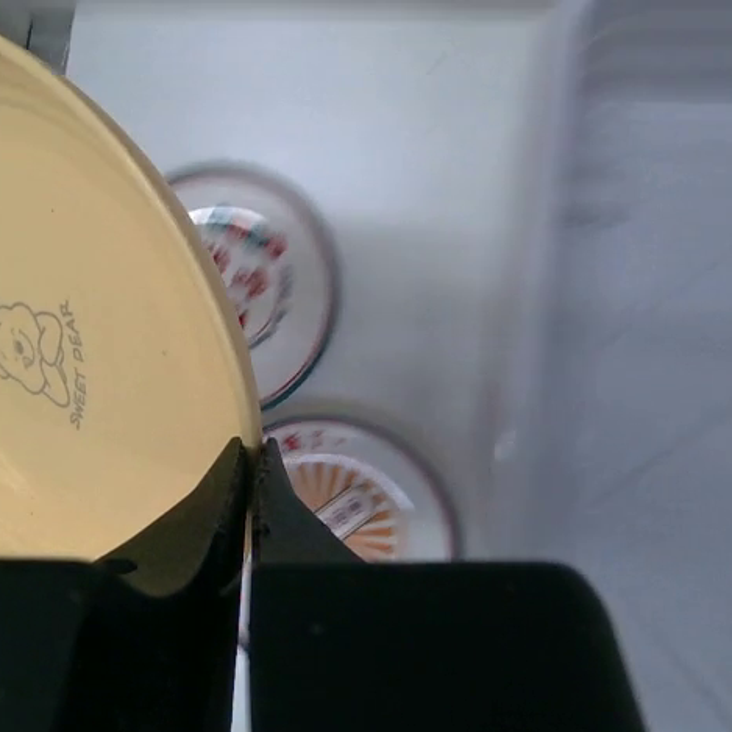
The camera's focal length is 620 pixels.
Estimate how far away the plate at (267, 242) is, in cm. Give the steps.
Actual size ≈ 15.5 cm
Edges: (231, 163), (314, 367)
Size in pixels = √((314 - 231)² + (367 - 163)²) = 220 px
Depth = focal length · actual size / size in pixels = 620 · 15.5 / 220 = 43.7 cm
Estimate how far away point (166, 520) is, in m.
0.095
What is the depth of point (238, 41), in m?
0.439
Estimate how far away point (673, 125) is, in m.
0.375
